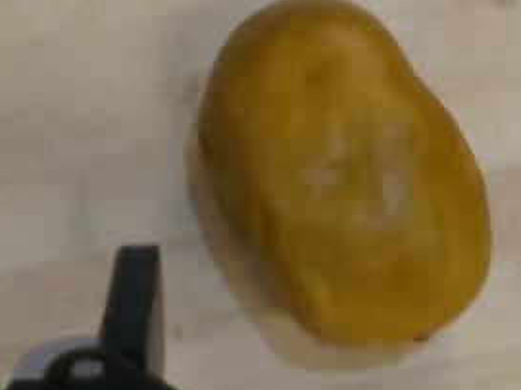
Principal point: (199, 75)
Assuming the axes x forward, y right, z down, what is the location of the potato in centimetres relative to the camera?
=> 28.2, 3.4, 2.1
